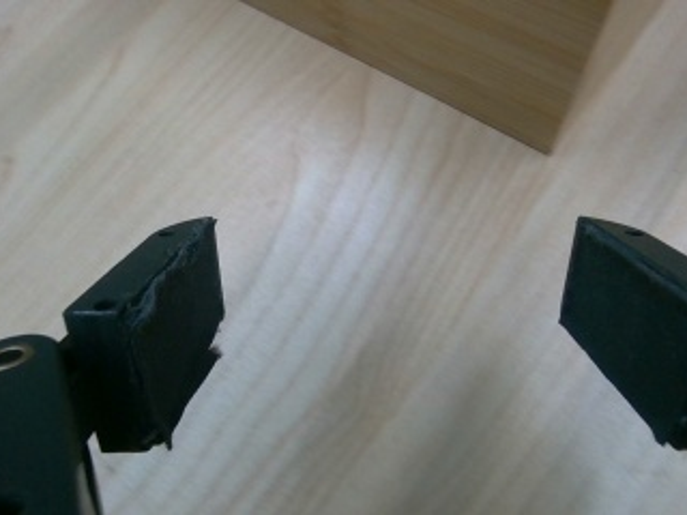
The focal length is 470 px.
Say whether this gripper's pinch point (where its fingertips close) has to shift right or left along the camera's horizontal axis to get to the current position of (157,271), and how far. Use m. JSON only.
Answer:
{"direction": "left", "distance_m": 0.042}

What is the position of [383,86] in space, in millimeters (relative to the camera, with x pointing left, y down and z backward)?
(-15, -63, -172)

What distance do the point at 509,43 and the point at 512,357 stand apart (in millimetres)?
87

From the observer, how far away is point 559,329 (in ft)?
0.426

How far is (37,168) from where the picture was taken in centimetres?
18.5

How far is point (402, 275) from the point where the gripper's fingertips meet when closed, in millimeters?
33

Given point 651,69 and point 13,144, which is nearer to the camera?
point 651,69

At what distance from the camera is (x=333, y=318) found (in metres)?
0.142

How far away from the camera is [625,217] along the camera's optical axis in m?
0.138

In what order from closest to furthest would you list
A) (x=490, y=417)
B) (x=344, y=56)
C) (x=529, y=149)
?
(x=490, y=417) → (x=529, y=149) → (x=344, y=56)

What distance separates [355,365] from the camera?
13.6cm

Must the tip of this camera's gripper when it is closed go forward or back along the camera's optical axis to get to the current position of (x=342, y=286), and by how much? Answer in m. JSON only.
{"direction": "forward", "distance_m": 0.034}

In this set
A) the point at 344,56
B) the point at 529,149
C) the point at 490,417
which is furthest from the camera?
the point at 344,56

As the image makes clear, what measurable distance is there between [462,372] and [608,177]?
78mm

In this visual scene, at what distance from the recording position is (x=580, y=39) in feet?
0.363

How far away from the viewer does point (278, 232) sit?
15.6 centimetres

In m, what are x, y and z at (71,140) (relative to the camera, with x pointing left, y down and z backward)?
(0.108, -0.046, -0.188)

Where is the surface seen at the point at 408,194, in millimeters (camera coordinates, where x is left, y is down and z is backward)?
(-22, -21, -153)

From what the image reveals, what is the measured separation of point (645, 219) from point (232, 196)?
0.437 feet

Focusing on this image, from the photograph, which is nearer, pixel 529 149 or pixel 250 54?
pixel 529 149

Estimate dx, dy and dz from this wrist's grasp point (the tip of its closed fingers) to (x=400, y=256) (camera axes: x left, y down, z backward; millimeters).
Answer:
(-4, -2, -35)

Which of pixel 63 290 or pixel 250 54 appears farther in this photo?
pixel 250 54

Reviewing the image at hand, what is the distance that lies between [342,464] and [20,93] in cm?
20.2

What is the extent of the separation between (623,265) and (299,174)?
0.114m

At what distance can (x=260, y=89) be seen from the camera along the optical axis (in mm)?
181

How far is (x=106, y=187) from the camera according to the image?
0.176 metres

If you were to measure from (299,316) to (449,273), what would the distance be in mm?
48
